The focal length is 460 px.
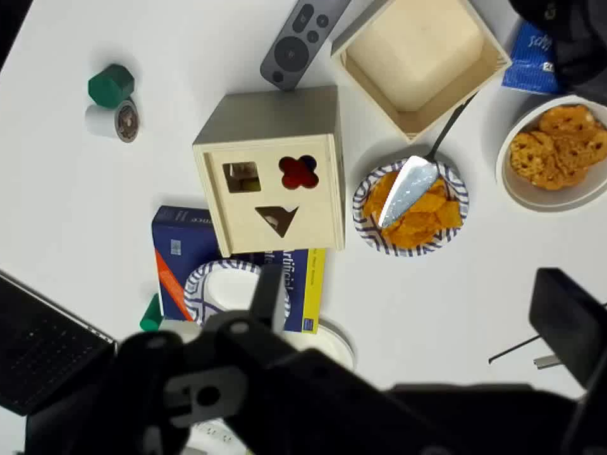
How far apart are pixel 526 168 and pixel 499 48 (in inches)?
6.75

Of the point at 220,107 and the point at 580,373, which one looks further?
the point at 220,107

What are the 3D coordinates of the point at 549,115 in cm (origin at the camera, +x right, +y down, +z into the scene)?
(28.7, -13.1, 53.5)

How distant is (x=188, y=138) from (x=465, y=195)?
36.5 cm

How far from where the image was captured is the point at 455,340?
2.566 ft

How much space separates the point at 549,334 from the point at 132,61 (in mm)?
551

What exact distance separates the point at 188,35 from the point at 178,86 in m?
0.064

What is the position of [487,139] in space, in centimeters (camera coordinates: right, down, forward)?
(22.9, -11.0, 57.2)

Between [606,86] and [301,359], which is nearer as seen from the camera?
[301,359]

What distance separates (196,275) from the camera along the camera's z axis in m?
0.657

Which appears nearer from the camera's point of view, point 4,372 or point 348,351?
point 348,351

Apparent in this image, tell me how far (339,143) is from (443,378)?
1.773ft

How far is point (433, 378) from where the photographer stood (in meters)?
0.847

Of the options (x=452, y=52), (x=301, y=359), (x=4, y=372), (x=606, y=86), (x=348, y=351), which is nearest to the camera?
(x=301, y=359)

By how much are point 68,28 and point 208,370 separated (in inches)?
22.19

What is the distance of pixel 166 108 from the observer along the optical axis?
1.933ft

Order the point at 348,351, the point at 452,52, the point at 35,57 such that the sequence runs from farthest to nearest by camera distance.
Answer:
the point at 348,351
the point at 35,57
the point at 452,52

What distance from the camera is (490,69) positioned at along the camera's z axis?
0.482 metres

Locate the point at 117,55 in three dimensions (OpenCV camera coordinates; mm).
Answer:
(-220, -204, 557)

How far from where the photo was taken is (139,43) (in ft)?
1.791

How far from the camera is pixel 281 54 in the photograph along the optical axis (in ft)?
1.744

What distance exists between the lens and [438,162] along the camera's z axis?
56.2 centimetres

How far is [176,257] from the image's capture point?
0.672 meters
